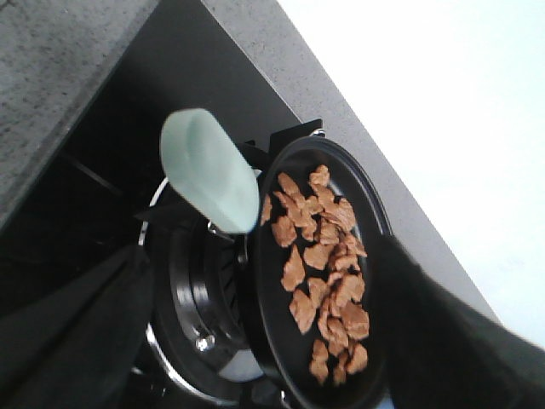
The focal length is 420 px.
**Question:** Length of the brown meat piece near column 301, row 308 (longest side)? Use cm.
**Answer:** It measures roughly 2.3 cm.

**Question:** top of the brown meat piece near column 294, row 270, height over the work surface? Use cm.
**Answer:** It reaches 7.2 cm.

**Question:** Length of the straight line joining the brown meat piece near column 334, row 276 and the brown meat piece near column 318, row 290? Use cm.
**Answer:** It comes to 1.4 cm.

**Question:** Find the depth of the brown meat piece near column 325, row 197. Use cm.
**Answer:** Depth: 29.4 cm.

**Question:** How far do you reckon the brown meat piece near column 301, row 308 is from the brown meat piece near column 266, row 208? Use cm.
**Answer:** I get 6.3 cm.

